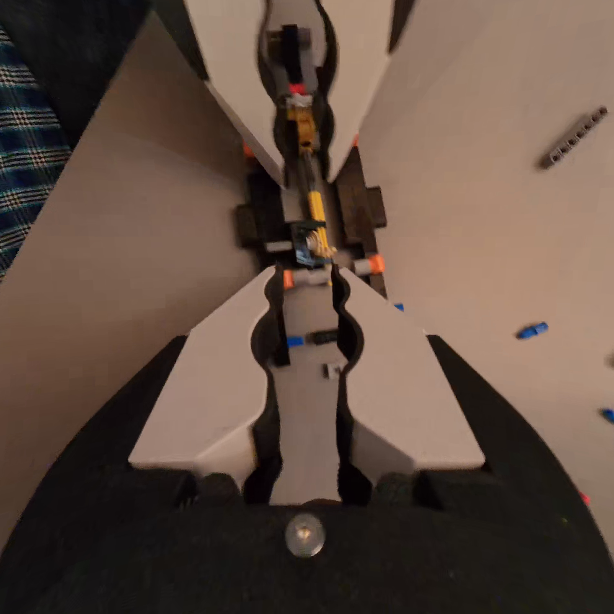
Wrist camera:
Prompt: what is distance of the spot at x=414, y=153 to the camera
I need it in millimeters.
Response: 200 millimeters

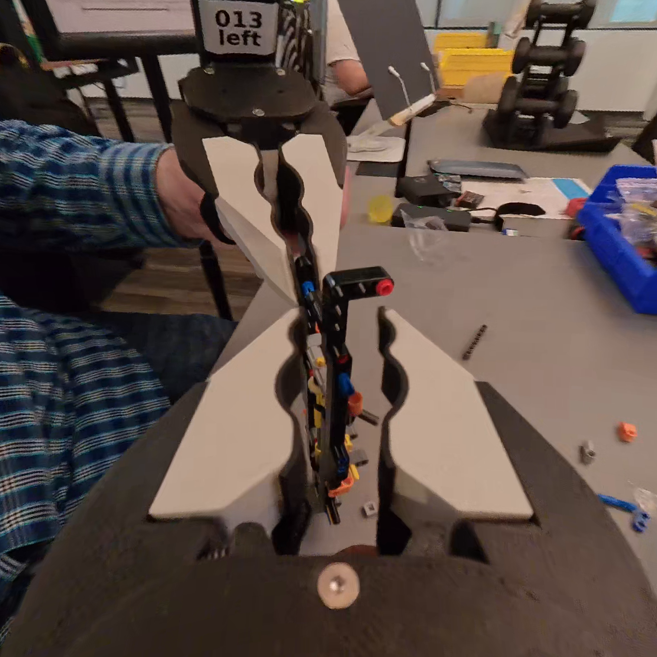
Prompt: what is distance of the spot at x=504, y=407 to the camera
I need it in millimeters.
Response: 83 millimeters

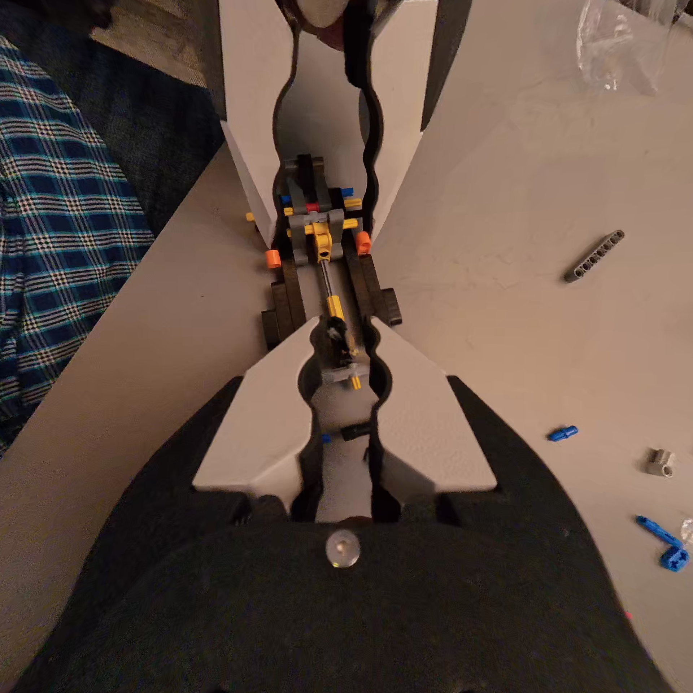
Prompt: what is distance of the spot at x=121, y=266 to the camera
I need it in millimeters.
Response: 198 millimeters

